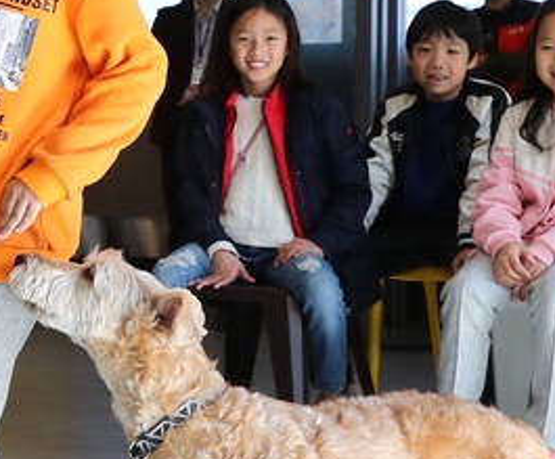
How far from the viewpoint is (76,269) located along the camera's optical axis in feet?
7.11

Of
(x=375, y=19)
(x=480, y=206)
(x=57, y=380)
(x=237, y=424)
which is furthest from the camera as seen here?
(x=375, y=19)

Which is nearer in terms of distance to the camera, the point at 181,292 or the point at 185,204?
the point at 181,292

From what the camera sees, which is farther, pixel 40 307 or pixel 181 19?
pixel 181 19

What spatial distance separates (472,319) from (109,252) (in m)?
1.75

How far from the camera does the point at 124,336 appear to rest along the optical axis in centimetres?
213

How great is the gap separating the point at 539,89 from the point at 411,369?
2486mm

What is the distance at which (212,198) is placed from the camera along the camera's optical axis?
433 cm

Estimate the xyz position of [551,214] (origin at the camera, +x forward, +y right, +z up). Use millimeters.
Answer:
(3807, 686, 37)

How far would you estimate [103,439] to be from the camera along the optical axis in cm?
469

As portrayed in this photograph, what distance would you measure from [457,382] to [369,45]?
372 centimetres

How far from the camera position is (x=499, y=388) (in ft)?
12.5

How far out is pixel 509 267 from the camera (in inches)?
145

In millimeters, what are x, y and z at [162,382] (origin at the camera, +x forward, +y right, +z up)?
(2132, -157, -210)

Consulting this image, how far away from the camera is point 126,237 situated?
8.22 meters

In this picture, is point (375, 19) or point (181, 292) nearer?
point (181, 292)

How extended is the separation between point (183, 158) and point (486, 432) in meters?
2.23

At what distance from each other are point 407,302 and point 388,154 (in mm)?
2675

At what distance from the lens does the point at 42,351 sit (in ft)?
22.8

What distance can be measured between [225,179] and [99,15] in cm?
206

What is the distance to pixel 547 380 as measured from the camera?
3.52 m

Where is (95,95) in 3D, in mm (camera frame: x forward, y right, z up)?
(2290, -265, 196)

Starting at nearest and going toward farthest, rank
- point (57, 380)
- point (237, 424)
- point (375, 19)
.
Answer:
point (237, 424), point (57, 380), point (375, 19)
